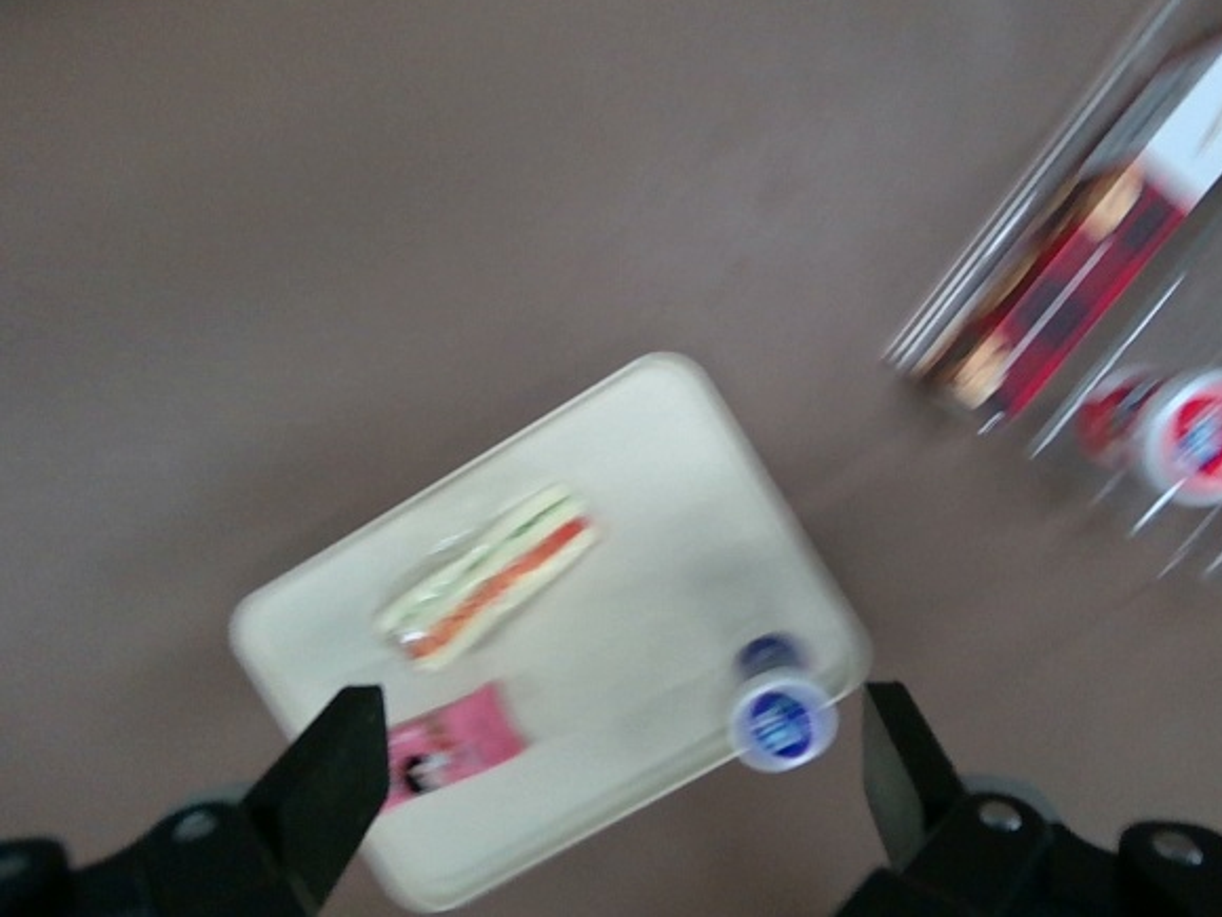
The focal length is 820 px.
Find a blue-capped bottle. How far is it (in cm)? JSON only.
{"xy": [782, 717], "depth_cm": 47.6}
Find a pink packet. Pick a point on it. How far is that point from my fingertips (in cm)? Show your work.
Where the fingertips would meet: at (632, 691), depth ≈ 15.5 cm
Pink packet: at (449, 743), depth ≈ 56.1 cm
Ahead = object depth − fingertip depth = 56.1 − 15.5 = 40.6 cm
Right of the fingertips ≈ -15.2 cm
Down from the fingertips ≈ 17.7 cm
Total distance = √(ahead² + right² + down²) = √(40.6² + (-15.2)² + 17.7²) = 46.8 cm
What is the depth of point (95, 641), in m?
0.588
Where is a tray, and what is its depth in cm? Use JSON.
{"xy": [675, 538], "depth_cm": 55.2}
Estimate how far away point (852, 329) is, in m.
0.534
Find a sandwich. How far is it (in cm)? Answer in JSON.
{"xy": [489, 574], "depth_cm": 54.2}
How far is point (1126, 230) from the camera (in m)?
0.411
